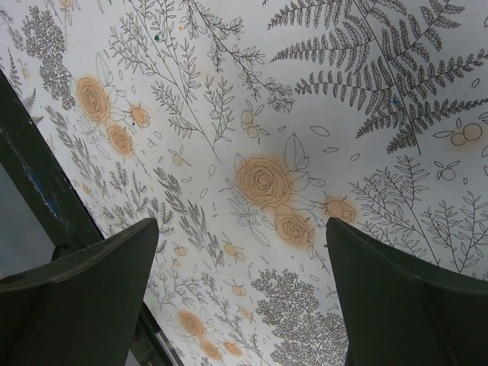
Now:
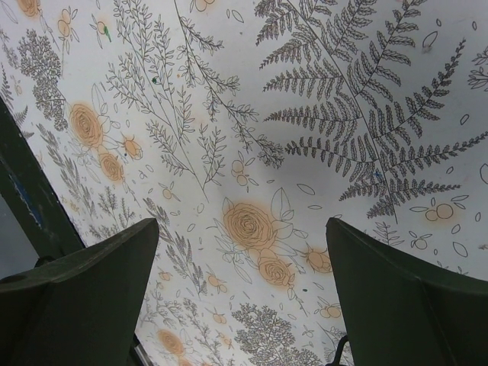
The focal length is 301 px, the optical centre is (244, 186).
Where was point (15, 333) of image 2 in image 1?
on the gripper
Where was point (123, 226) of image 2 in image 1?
[136, 203]
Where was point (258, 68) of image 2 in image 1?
[261, 4]
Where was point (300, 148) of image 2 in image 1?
[310, 86]
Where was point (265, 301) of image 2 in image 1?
[285, 264]
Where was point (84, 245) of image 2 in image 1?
[98, 230]
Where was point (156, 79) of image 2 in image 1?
[159, 36]
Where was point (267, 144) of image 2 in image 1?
[275, 87]
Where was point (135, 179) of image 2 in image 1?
[144, 149]
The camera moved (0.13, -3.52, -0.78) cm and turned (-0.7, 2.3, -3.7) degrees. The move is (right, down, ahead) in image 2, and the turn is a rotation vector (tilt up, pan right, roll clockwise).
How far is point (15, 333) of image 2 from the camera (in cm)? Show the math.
In image 1: it moves with the camera, so can't triangulate
Depth by eye ≈ 5.8 cm
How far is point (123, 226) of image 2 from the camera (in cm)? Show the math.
In image 1: (136, 203)
Lens distortion: small
Without the rotation = (136, 203) rotated by (0.7, -2.3, 3.7) degrees = (121, 192)
Shift in y = 192 - 226 = -34 px
Pixels from centre = 192 - 186 = 6 px
Depth = (focal length · move down - pixels from centre · move ahead) / shift = (301 · (-3.52) - 6 · (-0.78)) / (-34) = (-1059.52 - (-4.68)) / (-34) = -1054.84 / (-34) = 31.0 cm
